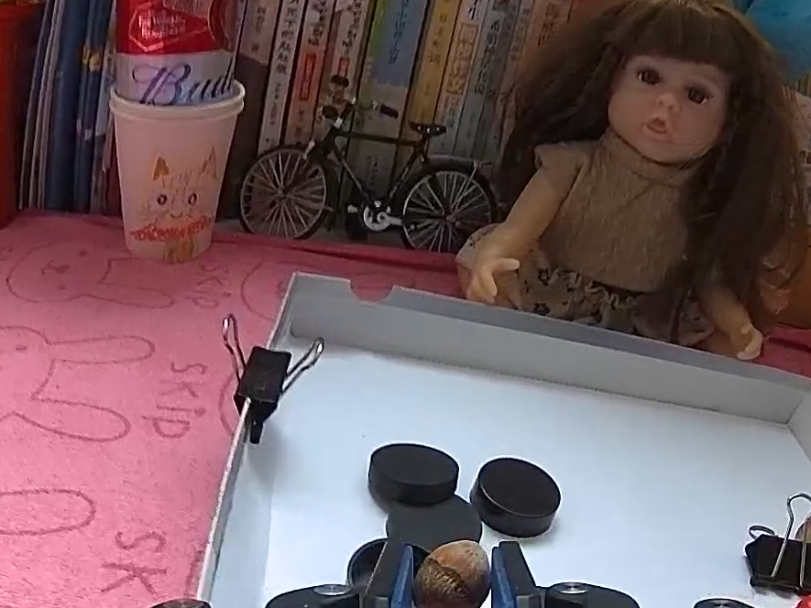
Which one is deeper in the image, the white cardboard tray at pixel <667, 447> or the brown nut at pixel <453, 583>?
The white cardboard tray
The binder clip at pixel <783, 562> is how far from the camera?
268 millimetres
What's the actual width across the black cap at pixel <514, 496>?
33 millimetres
